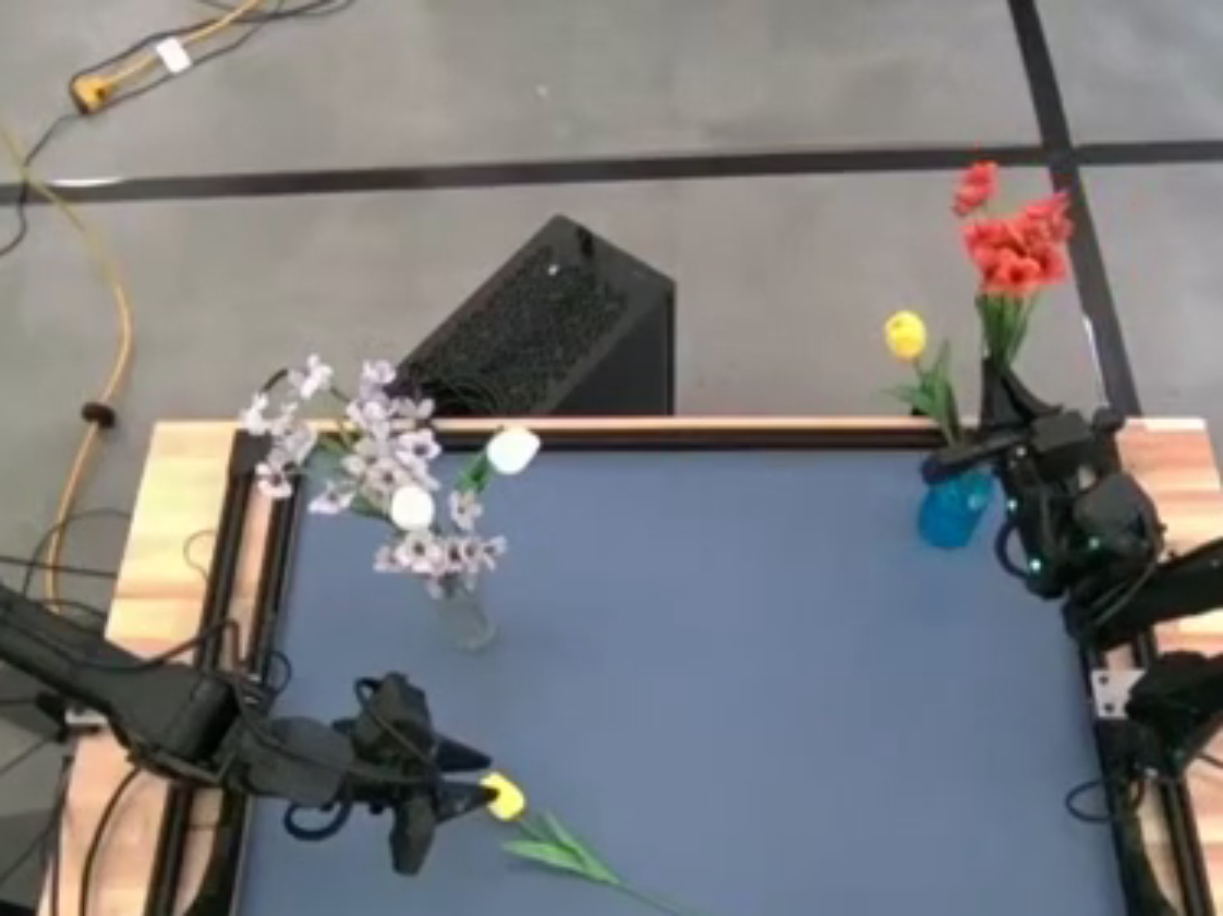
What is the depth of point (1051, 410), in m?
0.920
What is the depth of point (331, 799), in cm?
83.4
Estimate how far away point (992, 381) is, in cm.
94.4
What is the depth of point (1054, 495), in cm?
90.5
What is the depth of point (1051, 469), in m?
0.886
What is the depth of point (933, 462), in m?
0.912
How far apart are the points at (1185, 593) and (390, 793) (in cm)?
64.8
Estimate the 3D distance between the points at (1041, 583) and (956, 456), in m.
0.139
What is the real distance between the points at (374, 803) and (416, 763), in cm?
6.6
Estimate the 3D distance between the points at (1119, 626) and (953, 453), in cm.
20.3
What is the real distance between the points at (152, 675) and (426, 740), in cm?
22.6
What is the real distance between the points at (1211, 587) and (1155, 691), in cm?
15.1
